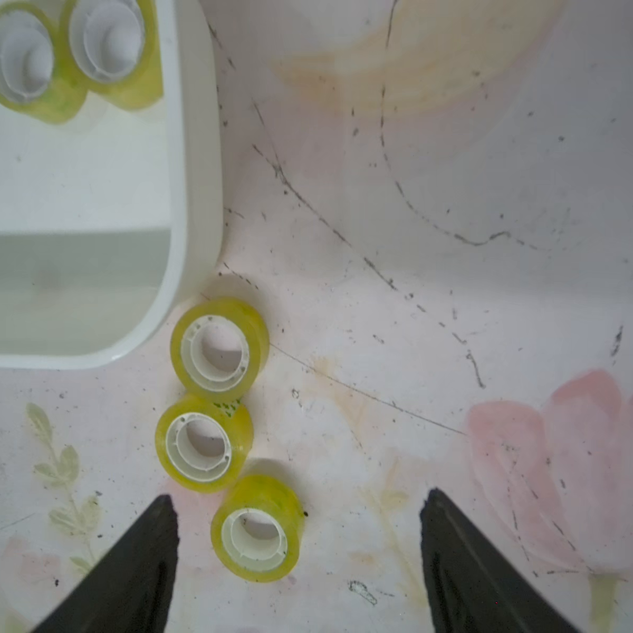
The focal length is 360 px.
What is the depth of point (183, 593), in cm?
22.3
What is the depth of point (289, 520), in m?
0.184
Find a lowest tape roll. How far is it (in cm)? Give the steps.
Position in the image: (260, 555)
Endpoints: (221, 505), (299, 552)
Apparent size = √((299 − 221)² + (552 − 505)²) = 91 px
Actual size ≈ 4.7 cm
Depth = focal length × actual size / apparent size = 360 × 4.7 / 91 = 18.6 cm
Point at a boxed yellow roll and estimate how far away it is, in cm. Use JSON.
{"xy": [108, 29], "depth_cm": 16.0}
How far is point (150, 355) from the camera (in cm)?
19.9
